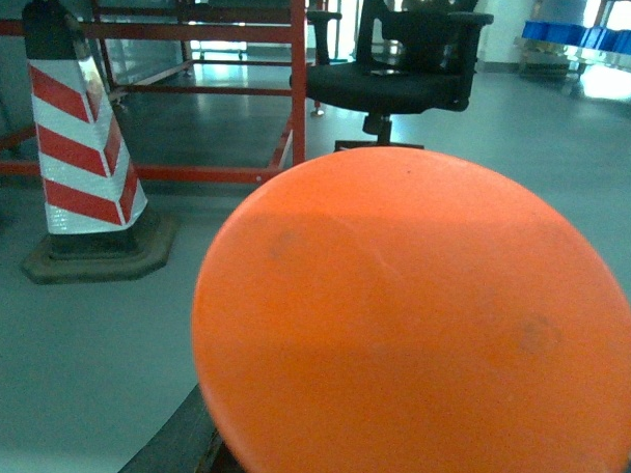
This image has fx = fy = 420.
For this photo, is the spot at column 283, row 210 or the spot at column 135, row 245 closer to the camera? Use a full sentence.
Between the spot at column 283, row 210 and the spot at column 135, row 245, the one that comes first in depth is the spot at column 283, row 210.
Guess how far the spot at column 516, row 332 is from the lens. In meters, please. Use a full sentence.
The distance from the camera to the spot at column 516, row 332 is 0.07 m.
Calculate the distance from the spot at column 135, row 245 to the spot at column 283, row 210. In meters, please. Use a full sentence.
The vector from the spot at column 135, row 245 to the spot at column 283, row 210 has a length of 1.16 m.
From the camera's point of view, which is nearer: the spot at column 92, row 188 or the spot at column 494, row 233? Use a full sentence.
In this photo, of the spot at column 92, row 188 and the spot at column 494, row 233, the one closer to the camera is the spot at column 494, row 233.
How much distance separates the camera from the spot at column 454, row 82 (meters)? Use a full sentence.
Looking through the camera, the spot at column 454, row 82 is about 1.29 m away.
